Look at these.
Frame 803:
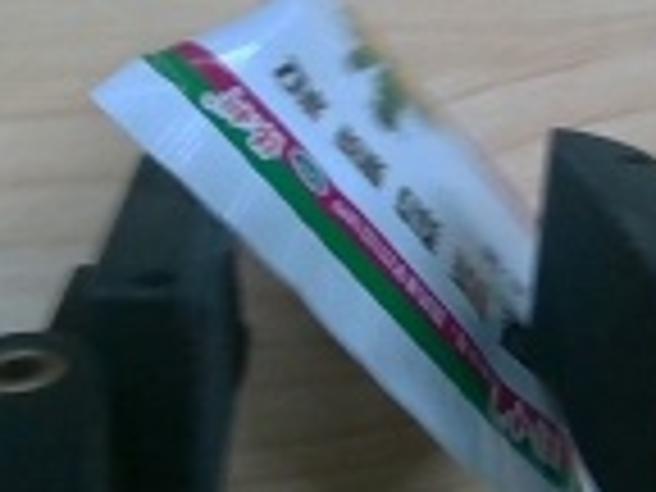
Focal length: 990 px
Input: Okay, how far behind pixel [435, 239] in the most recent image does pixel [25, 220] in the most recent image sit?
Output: about 41 mm
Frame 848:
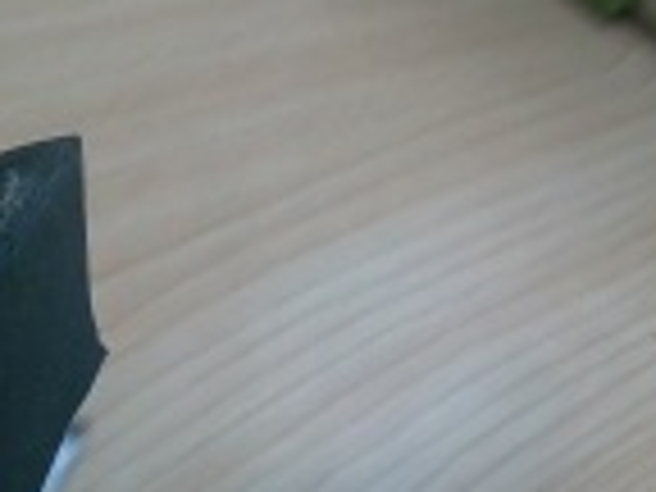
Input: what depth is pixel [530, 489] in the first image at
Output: about 98 mm
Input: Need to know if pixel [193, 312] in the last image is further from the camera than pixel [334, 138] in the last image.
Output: no
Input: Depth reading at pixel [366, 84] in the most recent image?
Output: about 239 mm
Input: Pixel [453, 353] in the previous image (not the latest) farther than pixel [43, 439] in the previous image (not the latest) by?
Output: about 34 mm
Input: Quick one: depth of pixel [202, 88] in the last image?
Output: about 228 mm
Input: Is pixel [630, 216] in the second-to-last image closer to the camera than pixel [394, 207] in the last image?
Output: yes
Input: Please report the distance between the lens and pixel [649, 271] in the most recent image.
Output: about 209 mm
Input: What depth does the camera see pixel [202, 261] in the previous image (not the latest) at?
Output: about 80 mm
